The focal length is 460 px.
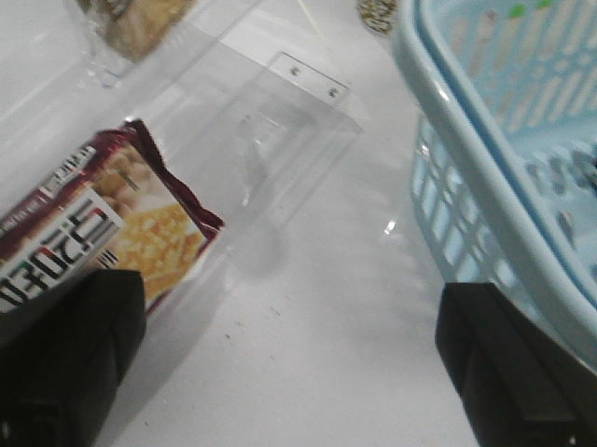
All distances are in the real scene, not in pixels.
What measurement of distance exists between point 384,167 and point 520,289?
197mm

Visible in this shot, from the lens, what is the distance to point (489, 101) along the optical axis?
0.34 meters

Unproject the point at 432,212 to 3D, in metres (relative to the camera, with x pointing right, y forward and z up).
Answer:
(0.098, 0.337, -0.007)

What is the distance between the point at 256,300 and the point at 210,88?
0.23 metres

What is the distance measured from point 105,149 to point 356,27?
12.82 inches

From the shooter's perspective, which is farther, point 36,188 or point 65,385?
point 36,188

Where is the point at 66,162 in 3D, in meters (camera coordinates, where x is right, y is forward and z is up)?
(-0.138, 0.274, 0.024)

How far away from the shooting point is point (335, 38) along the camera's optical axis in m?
0.49

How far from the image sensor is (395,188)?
401mm

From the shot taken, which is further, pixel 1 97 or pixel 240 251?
pixel 1 97

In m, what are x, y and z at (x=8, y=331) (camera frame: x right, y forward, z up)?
(-0.048, 0.077, -0.021)

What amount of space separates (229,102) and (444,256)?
252 mm

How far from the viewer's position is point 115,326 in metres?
0.09

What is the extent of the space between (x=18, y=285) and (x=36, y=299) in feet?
0.63

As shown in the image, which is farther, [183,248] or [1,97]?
[1,97]

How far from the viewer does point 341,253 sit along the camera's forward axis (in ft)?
1.23

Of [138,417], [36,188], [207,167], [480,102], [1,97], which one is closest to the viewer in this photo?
[480,102]

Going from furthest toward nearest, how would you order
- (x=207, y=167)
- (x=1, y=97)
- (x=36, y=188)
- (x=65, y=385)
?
(x=1, y=97)
(x=207, y=167)
(x=36, y=188)
(x=65, y=385)

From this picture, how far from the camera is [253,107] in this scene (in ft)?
1.48

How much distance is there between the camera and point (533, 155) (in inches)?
15.81

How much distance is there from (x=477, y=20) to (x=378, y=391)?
0.830 ft

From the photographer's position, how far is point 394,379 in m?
0.33

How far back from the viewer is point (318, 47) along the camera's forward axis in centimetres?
48.5
